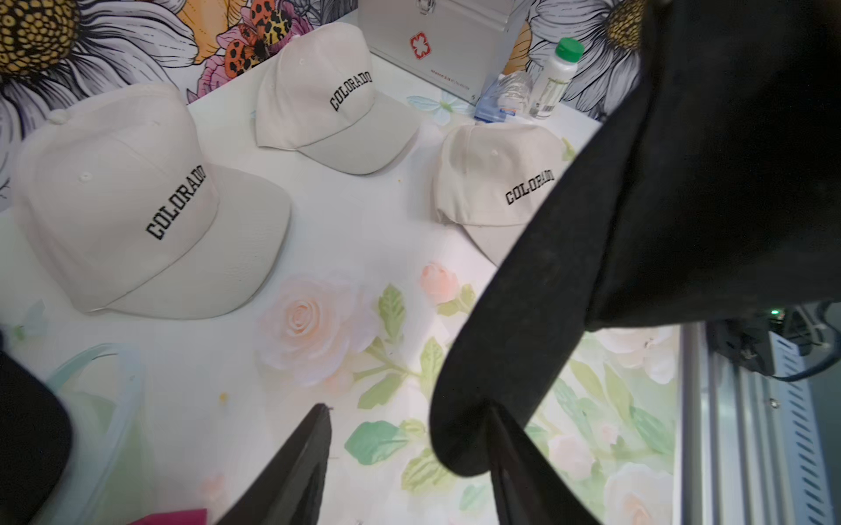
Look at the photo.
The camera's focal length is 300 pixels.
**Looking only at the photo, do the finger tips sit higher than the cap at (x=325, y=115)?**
No.

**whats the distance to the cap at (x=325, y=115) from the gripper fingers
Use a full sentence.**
The separation between the fingertips and the cap at (x=325, y=115) measures 402 mm.

